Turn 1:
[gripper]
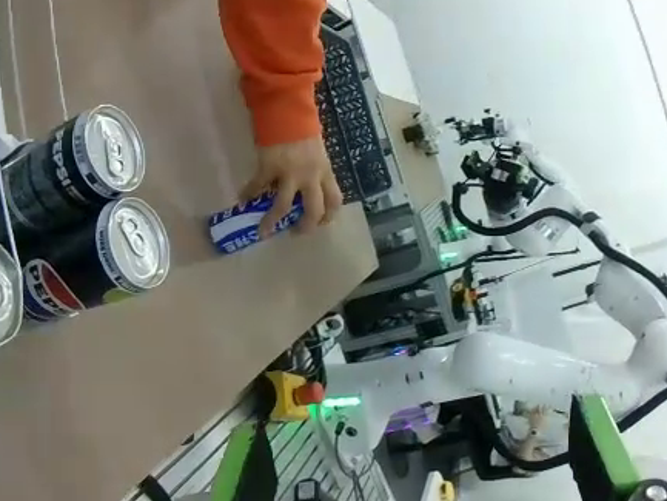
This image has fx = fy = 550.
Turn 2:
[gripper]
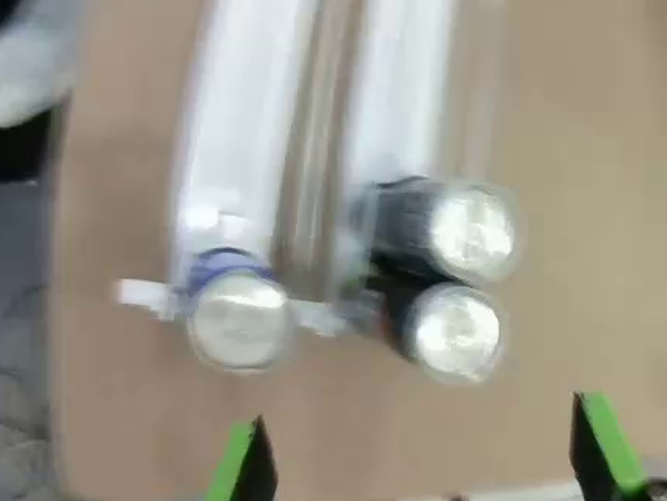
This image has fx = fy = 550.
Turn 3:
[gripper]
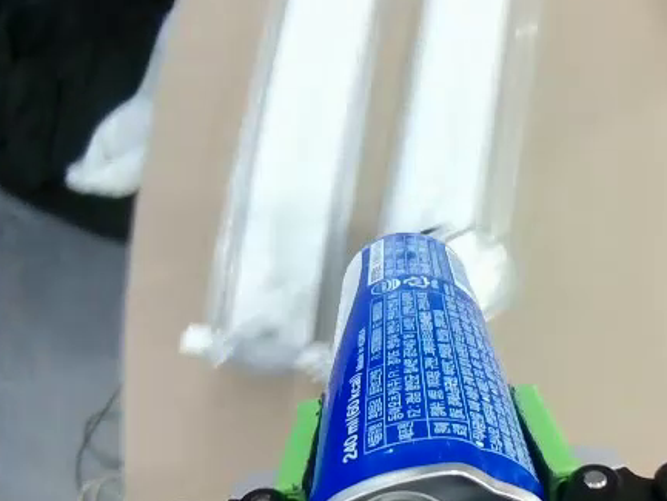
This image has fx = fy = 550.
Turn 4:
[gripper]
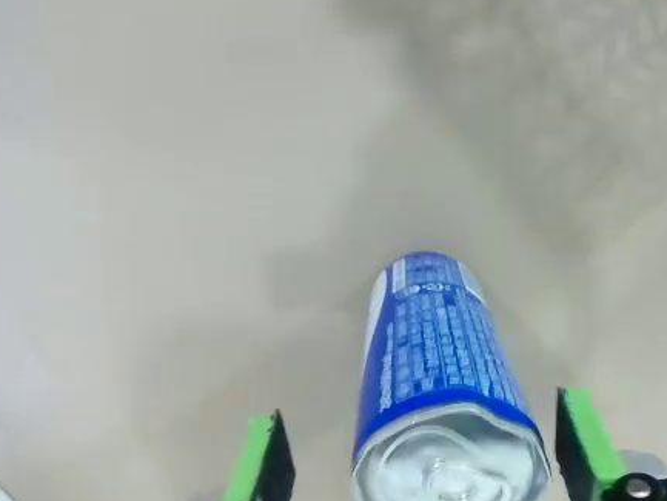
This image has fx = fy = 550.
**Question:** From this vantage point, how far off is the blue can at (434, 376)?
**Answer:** Maybe 5.2in.

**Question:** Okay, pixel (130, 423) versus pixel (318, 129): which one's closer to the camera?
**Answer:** That would be pixel (318, 129).

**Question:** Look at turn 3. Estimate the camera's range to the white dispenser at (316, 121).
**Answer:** I'd estimate 17.3in.

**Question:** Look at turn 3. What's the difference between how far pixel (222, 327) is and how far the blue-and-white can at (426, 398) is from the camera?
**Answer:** Close to 12.9in.

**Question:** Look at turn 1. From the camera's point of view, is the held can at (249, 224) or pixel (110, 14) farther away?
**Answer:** Farther: the held can at (249, 224)

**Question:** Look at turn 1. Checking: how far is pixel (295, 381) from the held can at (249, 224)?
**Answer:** Just about 14.4in.

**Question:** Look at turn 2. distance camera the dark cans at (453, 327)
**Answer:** Maybe 11.5in.

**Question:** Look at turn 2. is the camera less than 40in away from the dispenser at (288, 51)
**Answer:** Yes.

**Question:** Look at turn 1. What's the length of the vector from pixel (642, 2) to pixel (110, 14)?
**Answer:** Roughly 173.7in.

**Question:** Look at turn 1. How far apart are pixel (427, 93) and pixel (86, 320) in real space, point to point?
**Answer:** ~169.7in

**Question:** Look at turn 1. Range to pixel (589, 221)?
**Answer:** About 41.6in from the camera.

